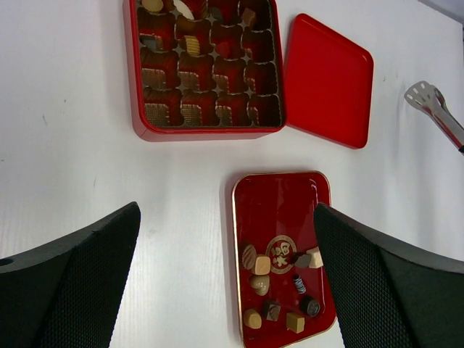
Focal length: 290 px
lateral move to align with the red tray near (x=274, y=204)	6.5 cm right
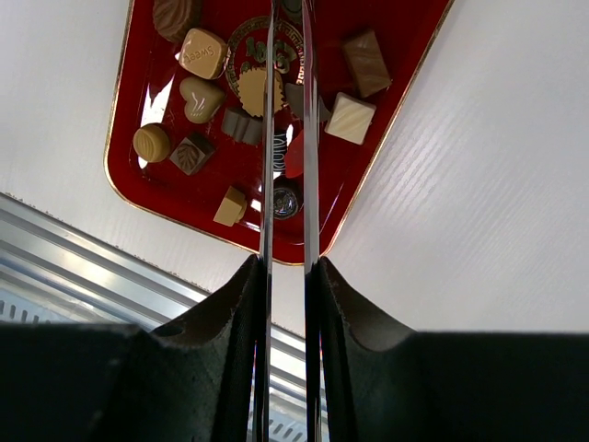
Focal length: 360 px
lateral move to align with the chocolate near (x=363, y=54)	4.1 cm right
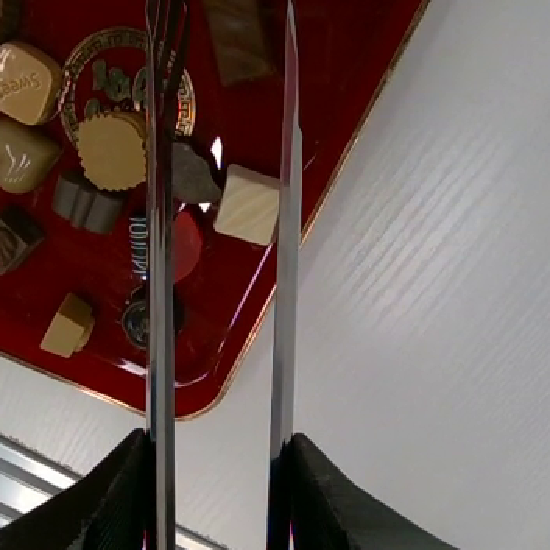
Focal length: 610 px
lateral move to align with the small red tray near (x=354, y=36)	4.8 cm right
